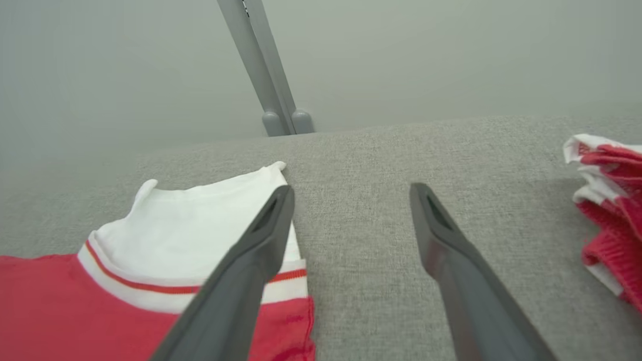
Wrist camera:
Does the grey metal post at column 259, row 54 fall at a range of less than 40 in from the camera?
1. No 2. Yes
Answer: 2
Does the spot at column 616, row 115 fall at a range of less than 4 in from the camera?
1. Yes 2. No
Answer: 2
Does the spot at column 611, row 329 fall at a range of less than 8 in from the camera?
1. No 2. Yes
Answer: 2
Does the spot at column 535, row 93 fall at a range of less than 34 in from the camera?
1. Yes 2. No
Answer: 1
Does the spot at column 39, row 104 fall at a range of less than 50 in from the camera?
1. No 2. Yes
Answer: 2
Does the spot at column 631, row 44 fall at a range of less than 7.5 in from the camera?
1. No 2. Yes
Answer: 1
